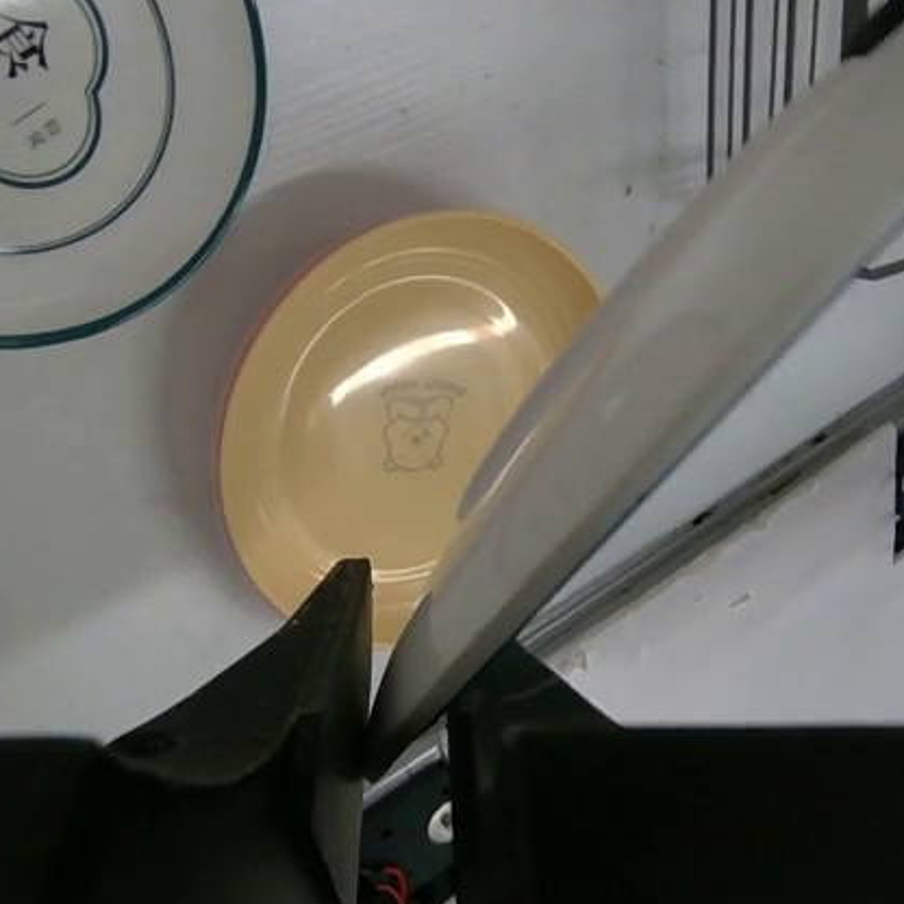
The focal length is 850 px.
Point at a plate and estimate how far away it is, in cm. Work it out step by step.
Position in the image: (381, 381)
Endpoints: (263, 593), (489, 216)
Size in pixels = sqrt((489 - 263)^2 + (593 - 216)^2) = 440 px
Actual size ≈ 18.0 cm
Distance from the camera = focal length * actual size / size in pixels = 850 * 18.0 / 440 = 34.8 cm
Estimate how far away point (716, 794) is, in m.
0.032
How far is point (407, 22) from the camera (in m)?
0.338
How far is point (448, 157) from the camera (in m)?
0.366
